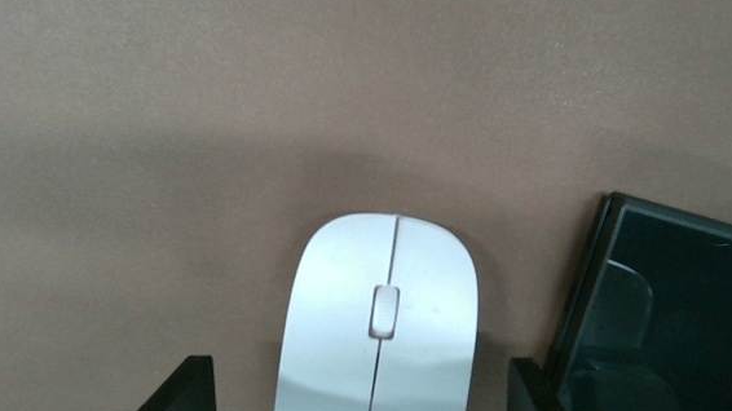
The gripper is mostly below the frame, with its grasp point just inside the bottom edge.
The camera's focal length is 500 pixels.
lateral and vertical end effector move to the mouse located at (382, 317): 0.7 centimeters to the right; 3.2 centimeters up
